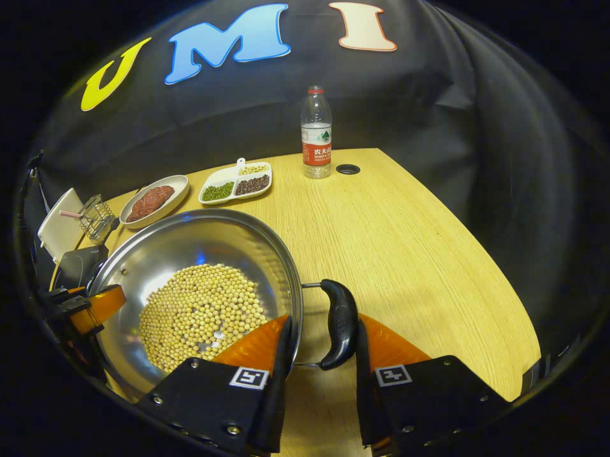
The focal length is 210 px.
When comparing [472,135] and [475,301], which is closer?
[475,301]

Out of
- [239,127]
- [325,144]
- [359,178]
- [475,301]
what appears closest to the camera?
[475,301]

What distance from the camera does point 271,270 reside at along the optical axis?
19.1 centimetres

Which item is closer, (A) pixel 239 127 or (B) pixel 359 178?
(B) pixel 359 178

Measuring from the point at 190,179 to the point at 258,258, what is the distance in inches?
17.96

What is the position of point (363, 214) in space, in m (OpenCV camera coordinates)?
(0.094, -0.027, 0.320)

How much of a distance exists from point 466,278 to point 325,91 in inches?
21.75

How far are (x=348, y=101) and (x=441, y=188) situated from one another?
0.429m

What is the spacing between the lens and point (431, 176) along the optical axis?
0.552m

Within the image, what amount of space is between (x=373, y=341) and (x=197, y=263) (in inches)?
9.09

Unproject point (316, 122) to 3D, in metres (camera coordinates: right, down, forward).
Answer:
(0.018, -0.227, 0.337)

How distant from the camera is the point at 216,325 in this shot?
17.3 centimetres

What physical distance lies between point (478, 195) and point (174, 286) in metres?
0.777

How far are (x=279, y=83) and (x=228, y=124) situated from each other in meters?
0.182

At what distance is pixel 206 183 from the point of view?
1.430 feet

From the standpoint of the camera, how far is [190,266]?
235mm

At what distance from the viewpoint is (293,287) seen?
0.464ft

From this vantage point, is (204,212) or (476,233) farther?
(476,233)

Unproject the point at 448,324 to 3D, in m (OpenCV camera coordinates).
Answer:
(0.156, 0.119, 0.158)

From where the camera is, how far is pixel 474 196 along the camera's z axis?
47.6cm

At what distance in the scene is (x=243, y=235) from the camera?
8.34 inches

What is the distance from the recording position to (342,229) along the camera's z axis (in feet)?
0.971

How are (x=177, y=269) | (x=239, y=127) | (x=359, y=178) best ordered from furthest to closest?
(x=239, y=127) > (x=359, y=178) > (x=177, y=269)
